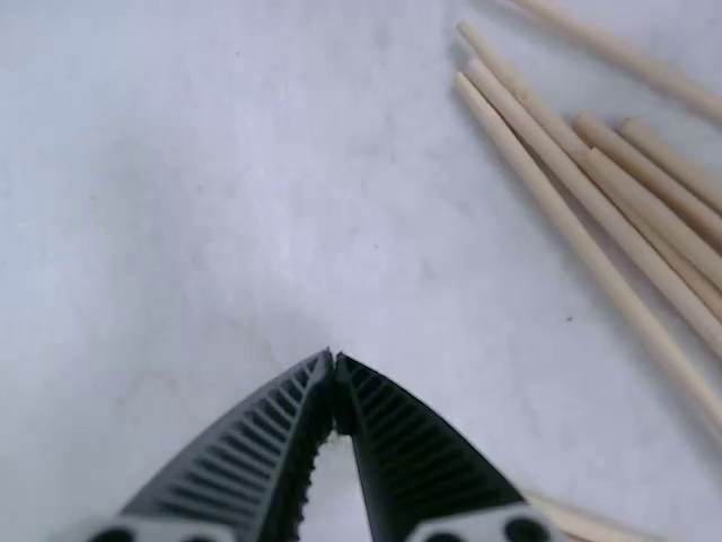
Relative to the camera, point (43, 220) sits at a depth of 8.0 inches.
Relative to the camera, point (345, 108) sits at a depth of 7.1 inches.
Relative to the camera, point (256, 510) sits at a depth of 3.2 inches.
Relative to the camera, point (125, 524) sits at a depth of 2.9 inches.
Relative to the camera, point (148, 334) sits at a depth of 7.3 inches.
